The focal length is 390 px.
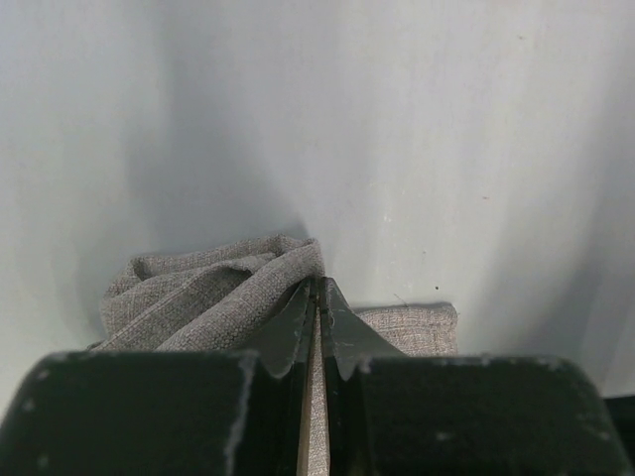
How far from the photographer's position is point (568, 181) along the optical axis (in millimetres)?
157

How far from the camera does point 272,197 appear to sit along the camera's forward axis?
5.44 inches

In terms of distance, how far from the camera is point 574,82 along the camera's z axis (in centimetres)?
14.5

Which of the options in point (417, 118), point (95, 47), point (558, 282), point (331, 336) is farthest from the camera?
point (558, 282)

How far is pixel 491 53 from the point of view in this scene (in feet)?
0.448

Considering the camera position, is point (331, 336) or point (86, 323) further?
point (86, 323)

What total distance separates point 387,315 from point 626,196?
0.390 feet

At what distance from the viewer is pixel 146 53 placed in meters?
0.119

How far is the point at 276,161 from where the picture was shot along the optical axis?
0.442ft

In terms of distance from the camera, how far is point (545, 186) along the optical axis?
6.11 inches

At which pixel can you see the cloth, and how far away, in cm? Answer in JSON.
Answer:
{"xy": [213, 293], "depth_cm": 13.1}

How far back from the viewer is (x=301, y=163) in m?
0.136

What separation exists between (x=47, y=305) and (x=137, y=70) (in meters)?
0.089

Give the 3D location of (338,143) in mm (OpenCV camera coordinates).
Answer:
(7, -35, 137)

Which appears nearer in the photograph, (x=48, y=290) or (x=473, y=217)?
(x=48, y=290)

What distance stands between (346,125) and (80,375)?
0.396ft

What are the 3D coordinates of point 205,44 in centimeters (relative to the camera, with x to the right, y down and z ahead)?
(-3.6, -6.3, 12.1)

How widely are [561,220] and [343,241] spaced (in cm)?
9.7
